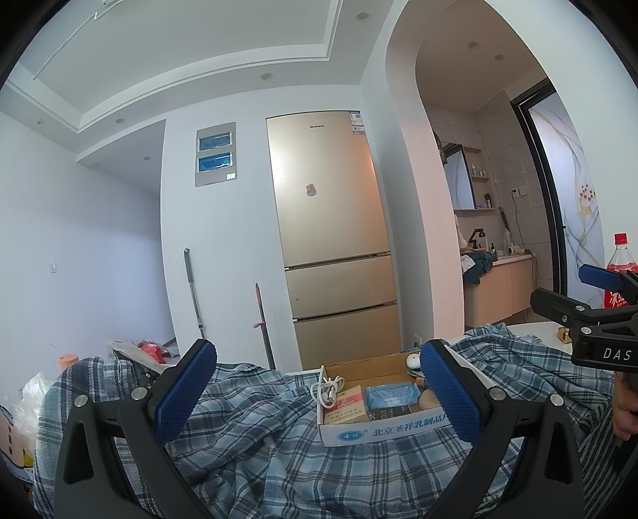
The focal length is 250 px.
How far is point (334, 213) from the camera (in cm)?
114.4
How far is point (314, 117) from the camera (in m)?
1.128
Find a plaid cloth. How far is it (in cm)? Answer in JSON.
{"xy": [249, 449], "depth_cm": 22.8}
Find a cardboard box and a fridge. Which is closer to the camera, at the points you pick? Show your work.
Cardboard box: pixel (379, 370), depth ~ 41.5 cm
Fridge: pixel (337, 260), depth ~ 114.6 cm
Depths: 41.5 < 114.6
Closer to the camera: cardboard box
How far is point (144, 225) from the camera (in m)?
2.811
